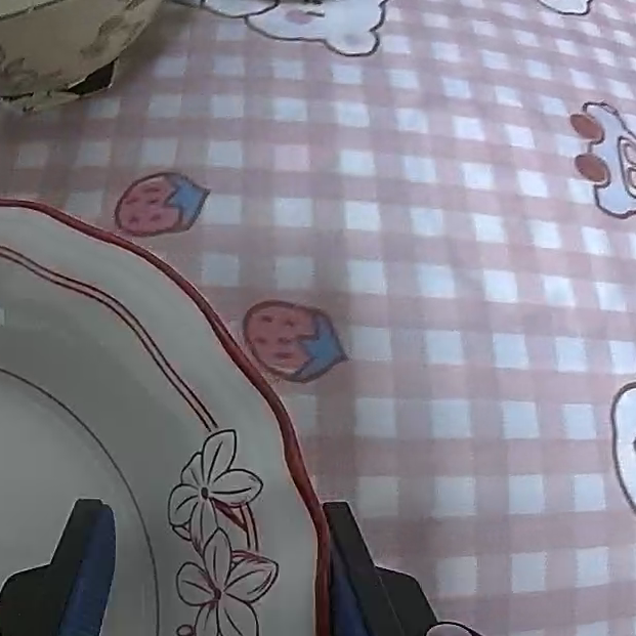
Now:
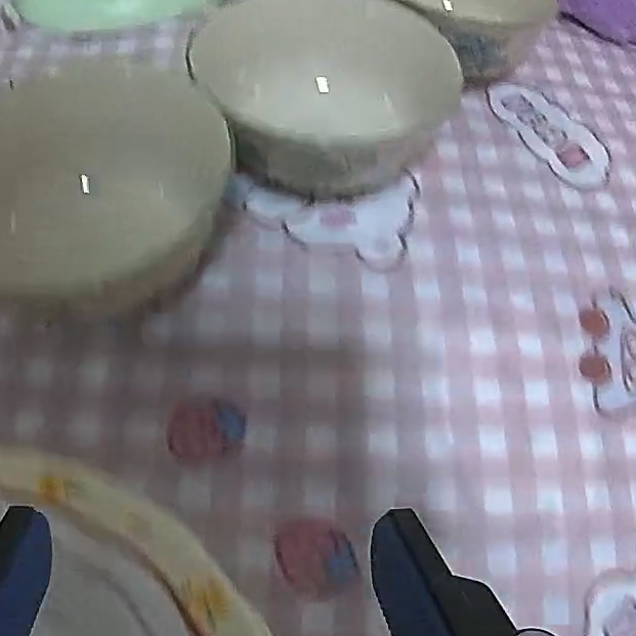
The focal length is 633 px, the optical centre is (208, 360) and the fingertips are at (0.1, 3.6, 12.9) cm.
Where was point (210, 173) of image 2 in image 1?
out of view
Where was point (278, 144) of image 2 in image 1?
out of view
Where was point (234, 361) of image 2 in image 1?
[191, 133]
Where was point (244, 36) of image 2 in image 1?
out of view
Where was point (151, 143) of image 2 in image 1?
out of view
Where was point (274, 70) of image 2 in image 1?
out of view
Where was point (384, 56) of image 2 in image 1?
out of view
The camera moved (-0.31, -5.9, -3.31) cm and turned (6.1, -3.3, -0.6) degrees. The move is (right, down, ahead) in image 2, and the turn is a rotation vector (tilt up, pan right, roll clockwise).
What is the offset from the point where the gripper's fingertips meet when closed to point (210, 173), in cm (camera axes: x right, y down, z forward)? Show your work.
Match in image 1: out of view, so can't triangulate
Estimated depth: about 23.0 cm
Right of the camera: about 0.0 cm
Down from the camera: about -7.0 cm
From the fingertips = (right, down, depth) - fingertips = (0.0, -7.0, 23.0) - (0.1, 3.6, 12.9) = (-0.1, -10.6, 10.1) cm
Between the fingers? no
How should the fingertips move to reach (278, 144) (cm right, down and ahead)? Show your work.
Match in image 1: out of view, so can't triangulate
Estimated depth: about 24.1 cm
Right of the camera: about 2.8 cm
Down from the camera: about -8.6 cm
From the fingertips = (right, down, depth) - fingertips = (2.8, -8.6, 24.1) - (0.1, 3.6, 12.9) = (2.7, -12.2, 11.2) cm
Between the fingers? no
